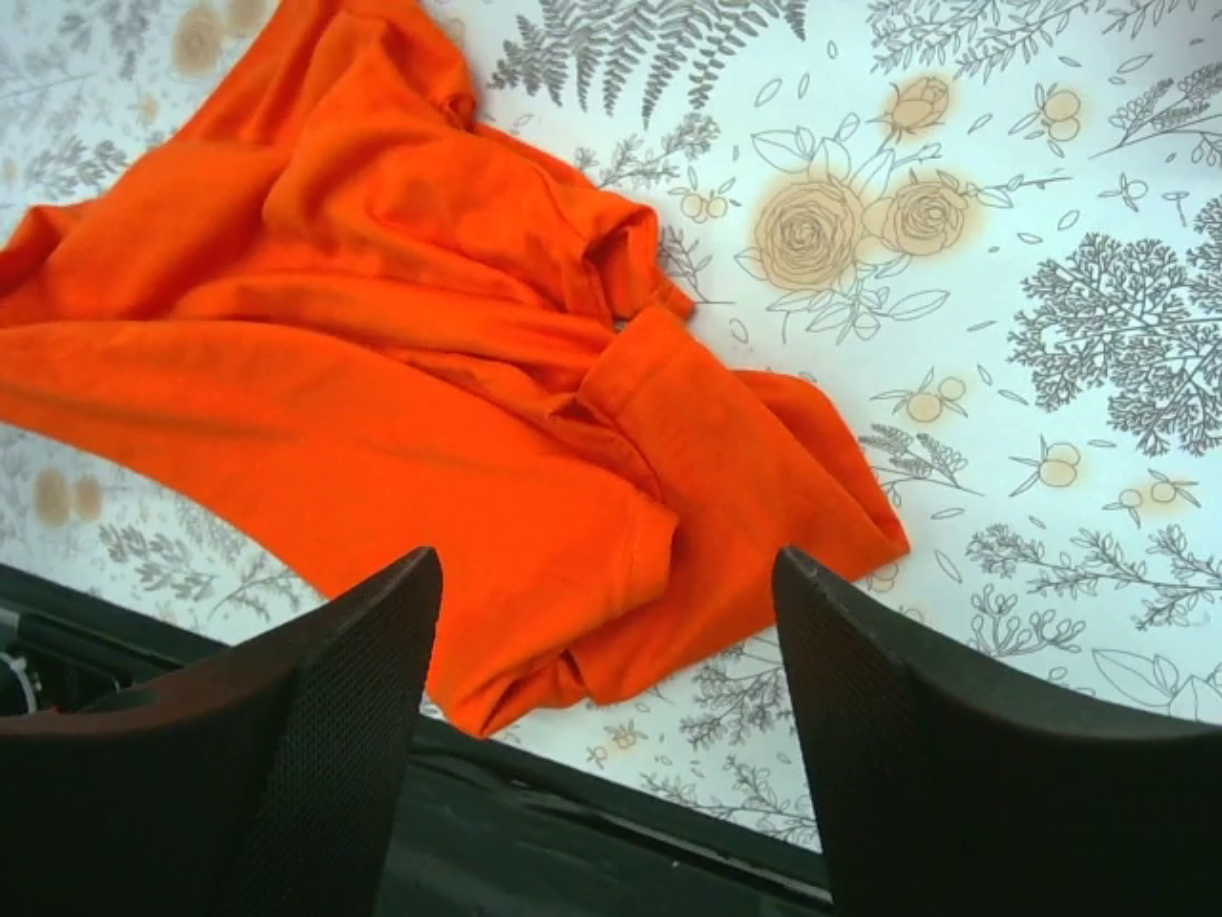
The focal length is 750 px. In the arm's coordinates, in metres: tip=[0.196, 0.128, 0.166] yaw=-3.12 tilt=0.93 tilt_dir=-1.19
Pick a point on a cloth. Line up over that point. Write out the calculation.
Cloth: pixel (333, 316)
Where the gripper would land: (767, 513)
Error right in the picture ~ -0.205 m
Error up in the picture ~ 0.084 m
Picture right, in the arm's axes = (cos(yaw), sin(yaw)) = (cos(-3.12), sin(-3.12)) = (-1.000, -0.022)
Picture up, in the arm's axes = (-sin(yaw), cos(yaw)) = (0.022, -1.000)
Move = error right * picture right + error up * picture up = -0.205 * (-1.000, -0.022) + 0.084 * (0.022, -1.000) = (0.207, -0.079) m
Goal = tip + move = (0.196, 0.128) + (0.207, -0.079) = (0.403, 0.049) m
Length of the move = sqrt(0.207**2 + (-0.079)**2) = 0.222 m
Lined up already (within 0.02 m)? 0.222 >= 0.02, so no
